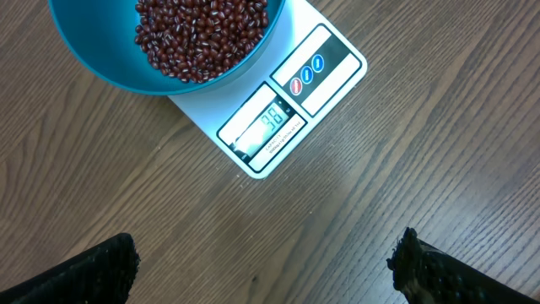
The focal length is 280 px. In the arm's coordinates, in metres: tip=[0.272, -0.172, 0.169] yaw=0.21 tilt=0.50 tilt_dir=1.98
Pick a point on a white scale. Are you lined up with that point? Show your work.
White scale: pixel (259, 113)
Spot straight below the gripper: (289, 192)
Offset right in the image ≈ -0.027 m
Offset up in the image ≈ 0.074 m
Image right, in the arm's axes = (cos(yaw), sin(yaw)) = (cos(0.21), sin(0.21)) = (0.978, 0.208)
Image up, in the arm's axes = (-sin(yaw), cos(yaw)) = (-0.208, 0.978)
Move = offset right × image right + offset up × image up = -0.027 × (0.978, 0.208) + 0.074 × (-0.208, 0.978) = (-0.042, 0.067) m
New position = tip + move = (0.272, -0.172) + (-0.042, 0.067) = (0.230, -0.105) m
Distance to move = √((-0.042)² + 0.067²) = 0.079 m
Lined up (within 0.02 m)? 0.079 ≥ 0.02, so no
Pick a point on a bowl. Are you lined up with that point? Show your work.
Bowl: pixel (96, 24)
Spot straight below the gripper: (289, 192)
Offset right in the image ≈ -0.150 m
Offset up in the image ≈ 0.138 m
Image right, in the arm's axes = (cos(yaw), sin(yaw)) = (cos(0.21), sin(0.21)) = (0.978, 0.208)
Image up, in the arm's axes = (-sin(yaw), cos(yaw)) = (-0.208, 0.978)
Move = offset right × image right + offset up × image up = -0.150 × (0.978, 0.208) + 0.138 × (-0.208, 0.978) = (-0.175, 0.104) m
New position = tip + move = (0.272, -0.172) + (-0.175, 0.104) = (0.097, -0.068) m
Distance to move = √((-0.175)² + 0.104²) = 0.204 m
Lined up (within 0.02 m)? 0.204 ≥ 0.02, so no
